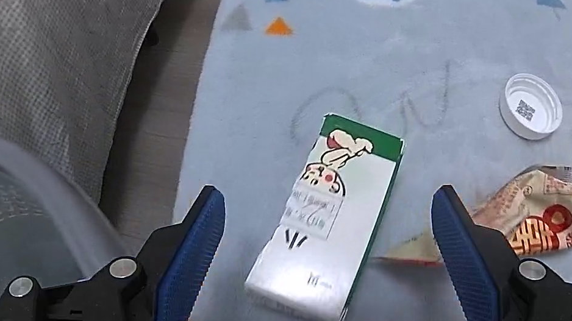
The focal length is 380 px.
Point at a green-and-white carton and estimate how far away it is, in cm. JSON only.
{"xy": [307, 273], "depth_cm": 12.4}
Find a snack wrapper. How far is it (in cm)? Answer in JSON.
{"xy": [540, 212], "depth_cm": 14.4}
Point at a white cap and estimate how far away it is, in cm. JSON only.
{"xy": [530, 108], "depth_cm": 20.2}
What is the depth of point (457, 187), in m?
0.17
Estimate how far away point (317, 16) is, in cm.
22.5
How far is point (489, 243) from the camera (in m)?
0.09
